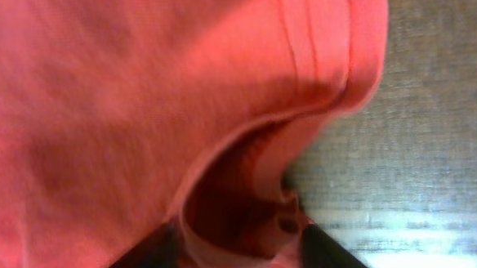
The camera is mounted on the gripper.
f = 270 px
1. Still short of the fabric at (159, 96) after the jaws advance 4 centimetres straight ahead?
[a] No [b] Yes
a
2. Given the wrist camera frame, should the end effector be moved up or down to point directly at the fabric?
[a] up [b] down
a
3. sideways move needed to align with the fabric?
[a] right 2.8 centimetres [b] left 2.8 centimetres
b
